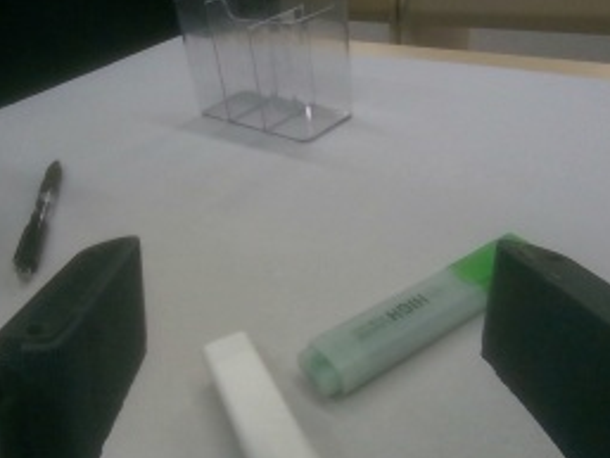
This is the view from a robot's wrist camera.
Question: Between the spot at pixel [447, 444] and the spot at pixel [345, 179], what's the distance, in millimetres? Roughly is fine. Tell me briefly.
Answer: Around 187mm.

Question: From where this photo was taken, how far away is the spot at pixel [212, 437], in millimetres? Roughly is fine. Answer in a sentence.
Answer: The camera is 188mm from the spot at pixel [212, 437].

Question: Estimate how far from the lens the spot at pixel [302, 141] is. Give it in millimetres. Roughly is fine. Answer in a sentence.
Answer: It's roughly 383mm from the lens.

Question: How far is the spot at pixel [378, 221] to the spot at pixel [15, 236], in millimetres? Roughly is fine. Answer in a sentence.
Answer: I'd say 227mm.

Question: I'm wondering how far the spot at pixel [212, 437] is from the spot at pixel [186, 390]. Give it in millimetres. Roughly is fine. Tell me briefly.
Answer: Around 26mm.

